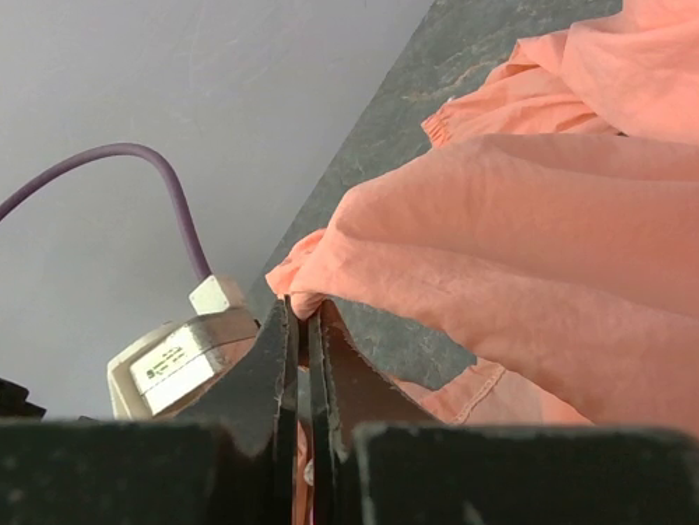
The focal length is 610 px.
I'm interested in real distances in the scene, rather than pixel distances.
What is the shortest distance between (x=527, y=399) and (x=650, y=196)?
11.5cm

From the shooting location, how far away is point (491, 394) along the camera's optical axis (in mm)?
288

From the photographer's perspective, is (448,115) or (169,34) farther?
(169,34)

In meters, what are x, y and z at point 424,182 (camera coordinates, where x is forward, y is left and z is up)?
(0.167, -0.020, 0.022)

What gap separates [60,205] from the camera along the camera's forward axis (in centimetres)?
71.4

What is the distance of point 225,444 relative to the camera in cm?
3.9

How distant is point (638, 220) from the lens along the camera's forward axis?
18.4cm

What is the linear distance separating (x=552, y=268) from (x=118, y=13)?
62.6cm

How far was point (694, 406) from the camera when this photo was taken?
0.532ft

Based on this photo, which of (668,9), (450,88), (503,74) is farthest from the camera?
(450,88)

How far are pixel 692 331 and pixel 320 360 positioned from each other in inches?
4.60

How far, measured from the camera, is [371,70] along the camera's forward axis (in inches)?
28.58

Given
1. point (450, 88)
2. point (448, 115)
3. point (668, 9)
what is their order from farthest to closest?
point (450, 88)
point (448, 115)
point (668, 9)

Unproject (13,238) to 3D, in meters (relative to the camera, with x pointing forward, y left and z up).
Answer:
(0.718, 0.415, 0.029)

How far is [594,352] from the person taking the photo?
16.2 centimetres

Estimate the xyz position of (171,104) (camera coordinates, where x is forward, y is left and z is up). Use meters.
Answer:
(0.693, 0.210, 0.186)

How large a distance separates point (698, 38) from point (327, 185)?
46.4 centimetres

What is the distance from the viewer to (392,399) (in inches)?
3.39

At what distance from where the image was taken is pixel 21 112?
0.661 m

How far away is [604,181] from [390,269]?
7.9 centimetres

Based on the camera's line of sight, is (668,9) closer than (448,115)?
Yes

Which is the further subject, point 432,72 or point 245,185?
point 245,185

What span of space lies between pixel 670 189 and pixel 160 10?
612 mm
